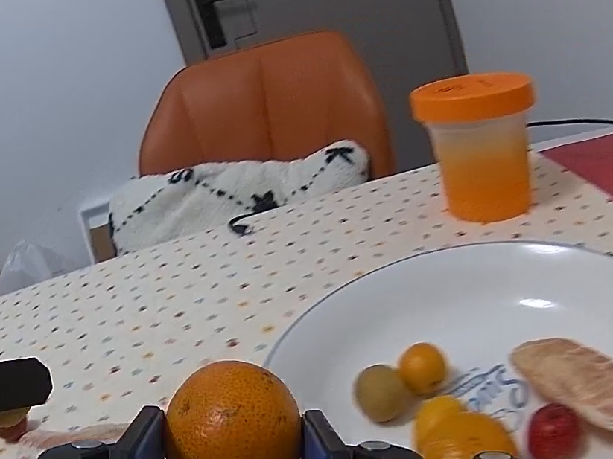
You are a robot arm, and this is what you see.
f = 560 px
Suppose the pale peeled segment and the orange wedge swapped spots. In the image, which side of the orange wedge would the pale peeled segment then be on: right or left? left
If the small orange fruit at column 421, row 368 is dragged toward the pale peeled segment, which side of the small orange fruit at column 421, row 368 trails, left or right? left
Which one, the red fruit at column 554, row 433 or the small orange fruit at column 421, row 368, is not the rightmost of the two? the small orange fruit
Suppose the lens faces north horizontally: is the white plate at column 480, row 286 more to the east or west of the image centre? east
